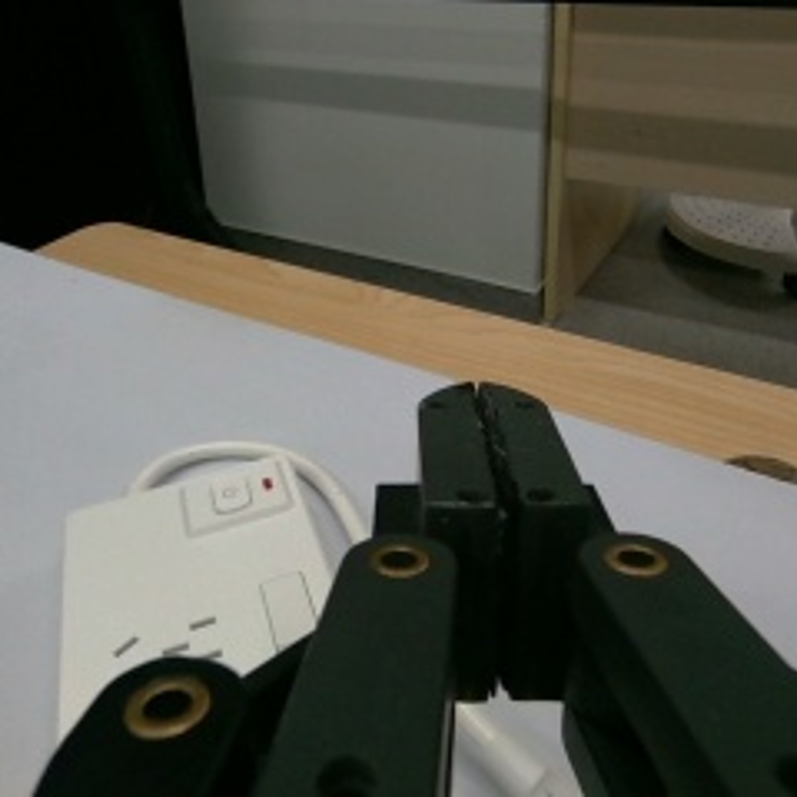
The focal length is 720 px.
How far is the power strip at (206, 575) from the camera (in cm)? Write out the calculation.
True size ≈ 8.3 cm
Edge pixels: (64, 625), (318, 536)
Apparent size = √((318 - 64)² + (625 - 536)²) = 269 px
Distance from the camera = focal length × true size / apparent size = 720 × 8.3 / 269 = 22.2 cm
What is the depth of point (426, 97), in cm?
141.4
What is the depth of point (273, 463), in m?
0.28
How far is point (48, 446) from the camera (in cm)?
33.7
